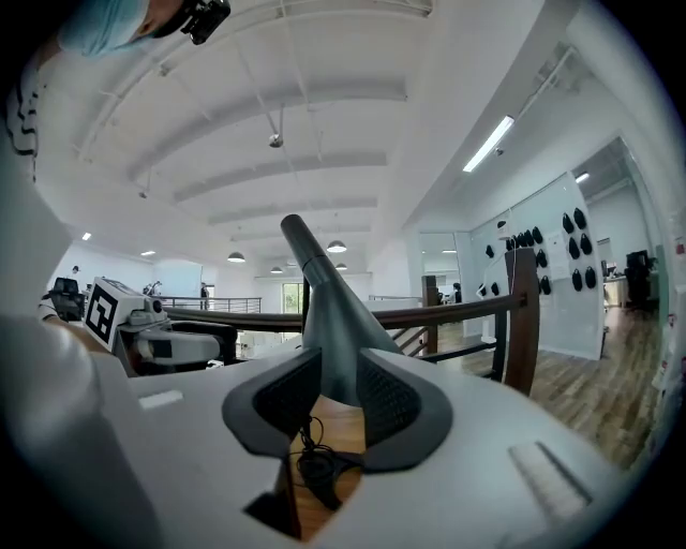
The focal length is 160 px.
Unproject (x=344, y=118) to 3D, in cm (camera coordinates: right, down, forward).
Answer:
(10.2, -247.0, 208.7)

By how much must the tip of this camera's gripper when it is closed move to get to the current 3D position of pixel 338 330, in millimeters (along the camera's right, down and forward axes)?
(7, 21, 79)

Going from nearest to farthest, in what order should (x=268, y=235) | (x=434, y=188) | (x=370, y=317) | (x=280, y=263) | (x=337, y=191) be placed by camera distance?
(x=370, y=317) < (x=434, y=188) < (x=337, y=191) < (x=268, y=235) < (x=280, y=263)

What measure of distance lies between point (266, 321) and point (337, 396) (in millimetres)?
643

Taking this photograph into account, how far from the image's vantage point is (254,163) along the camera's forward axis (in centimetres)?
291.7

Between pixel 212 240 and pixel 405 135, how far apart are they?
6.66m

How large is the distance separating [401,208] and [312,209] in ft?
9.05

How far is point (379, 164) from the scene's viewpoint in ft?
10.11

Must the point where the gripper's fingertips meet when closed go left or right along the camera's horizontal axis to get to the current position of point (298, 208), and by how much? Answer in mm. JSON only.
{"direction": "left", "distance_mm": 1226}

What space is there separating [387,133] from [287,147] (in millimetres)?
1891

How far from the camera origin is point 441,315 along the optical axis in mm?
642

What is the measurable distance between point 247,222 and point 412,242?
16.529 ft

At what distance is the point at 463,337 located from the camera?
299.8 centimetres

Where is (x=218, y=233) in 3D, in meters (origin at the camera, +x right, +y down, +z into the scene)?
(-4.532, -1.345, 5.211)

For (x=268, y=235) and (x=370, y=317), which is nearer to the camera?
(x=370, y=317)

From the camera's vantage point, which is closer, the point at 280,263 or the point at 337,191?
the point at 337,191

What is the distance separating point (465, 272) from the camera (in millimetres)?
3175

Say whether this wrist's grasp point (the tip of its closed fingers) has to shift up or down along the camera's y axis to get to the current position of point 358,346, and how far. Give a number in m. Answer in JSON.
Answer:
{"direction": "down", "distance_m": 0.036}

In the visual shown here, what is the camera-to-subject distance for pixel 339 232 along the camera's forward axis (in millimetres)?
6105

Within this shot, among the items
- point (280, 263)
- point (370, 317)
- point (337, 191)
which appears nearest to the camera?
point (370, 317)

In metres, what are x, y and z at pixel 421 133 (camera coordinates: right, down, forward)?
(1.044, -1.698, 1.542)

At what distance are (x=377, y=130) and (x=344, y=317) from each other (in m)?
3.38

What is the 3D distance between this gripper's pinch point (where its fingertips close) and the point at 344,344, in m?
0.08

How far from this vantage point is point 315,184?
3.78 metres

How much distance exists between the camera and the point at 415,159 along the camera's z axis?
187.5 cm

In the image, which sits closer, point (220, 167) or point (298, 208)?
point (220, 167)

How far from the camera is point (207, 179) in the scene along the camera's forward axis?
9.854ft
